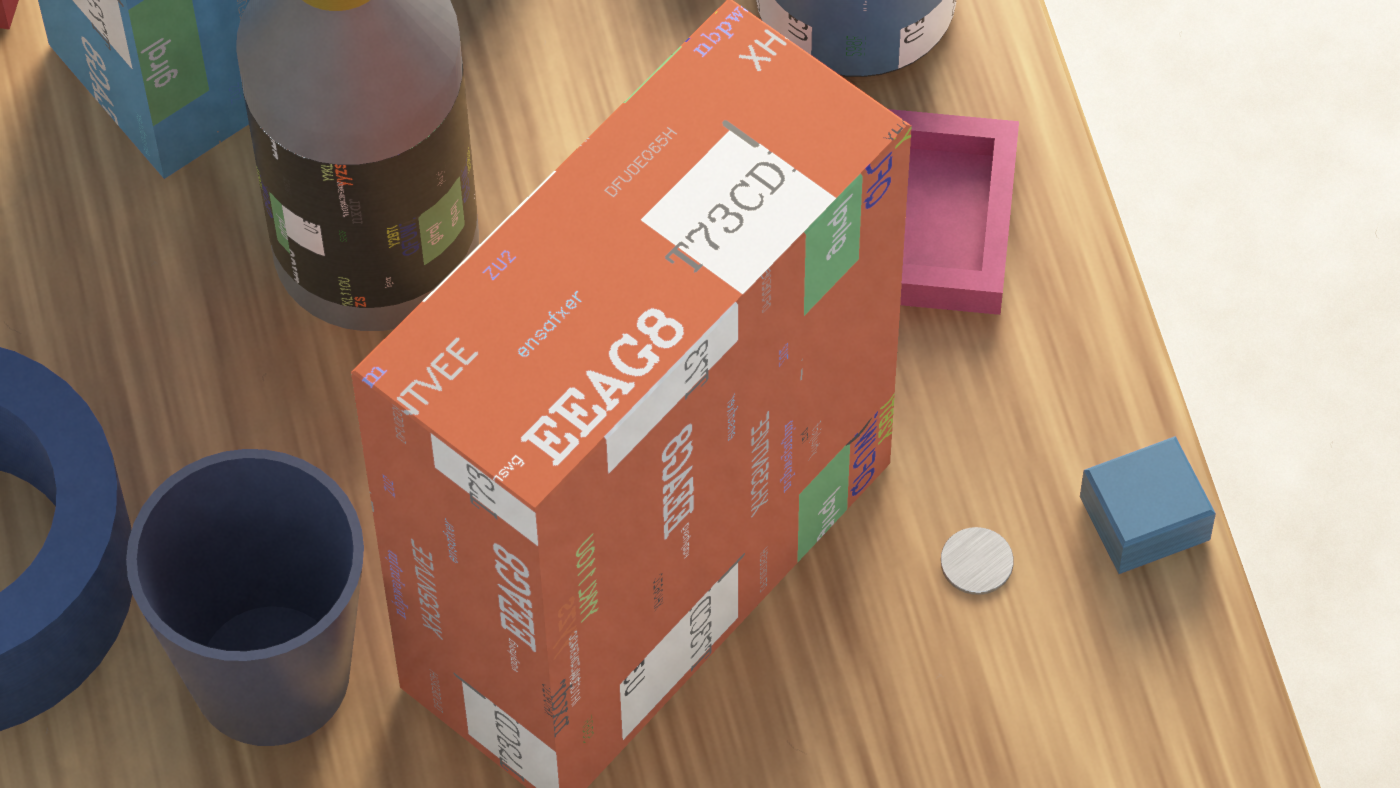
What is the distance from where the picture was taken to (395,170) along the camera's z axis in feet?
4.403

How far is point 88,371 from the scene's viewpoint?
1415 mm

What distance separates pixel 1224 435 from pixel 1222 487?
0.094ft

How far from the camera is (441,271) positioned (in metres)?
1.407

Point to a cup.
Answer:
(251,589)

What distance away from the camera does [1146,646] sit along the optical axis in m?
1.366

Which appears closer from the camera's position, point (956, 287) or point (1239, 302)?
point (956, 287)

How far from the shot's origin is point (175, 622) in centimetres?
133.3

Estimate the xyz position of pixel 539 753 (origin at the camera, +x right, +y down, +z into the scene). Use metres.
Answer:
(-0.047, 0.105, 1.312)

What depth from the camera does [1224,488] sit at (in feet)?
7.161

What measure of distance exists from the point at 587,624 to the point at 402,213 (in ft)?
0.564

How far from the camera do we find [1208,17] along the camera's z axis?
7.594ft

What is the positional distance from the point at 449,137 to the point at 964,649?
8.66 inches

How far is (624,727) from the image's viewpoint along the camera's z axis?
1339mm

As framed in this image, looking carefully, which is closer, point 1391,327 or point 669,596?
point 669,596

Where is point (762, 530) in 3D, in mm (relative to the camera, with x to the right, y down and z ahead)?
(19, 40, 1332)

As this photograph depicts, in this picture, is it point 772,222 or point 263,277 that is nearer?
point 772,222

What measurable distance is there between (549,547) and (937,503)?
22.8cm

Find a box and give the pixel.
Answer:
(639, 400)
